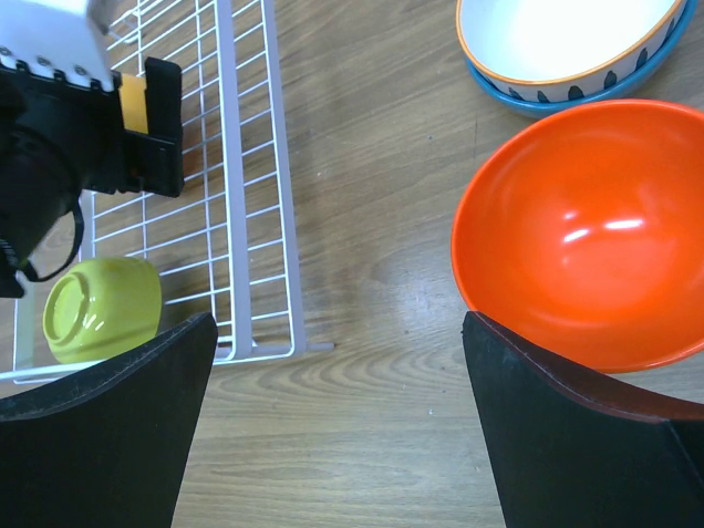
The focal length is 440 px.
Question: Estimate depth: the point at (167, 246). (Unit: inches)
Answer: Approximately 17.8 in

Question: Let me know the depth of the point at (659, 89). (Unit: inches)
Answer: Approximately 9.7 in

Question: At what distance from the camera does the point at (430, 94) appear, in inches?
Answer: Approximately 12.6 in

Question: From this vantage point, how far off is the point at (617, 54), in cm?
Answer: Approximately 19.8 cm

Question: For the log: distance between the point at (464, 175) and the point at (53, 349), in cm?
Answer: Approximately 35.2 cm

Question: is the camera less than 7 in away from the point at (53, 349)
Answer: No

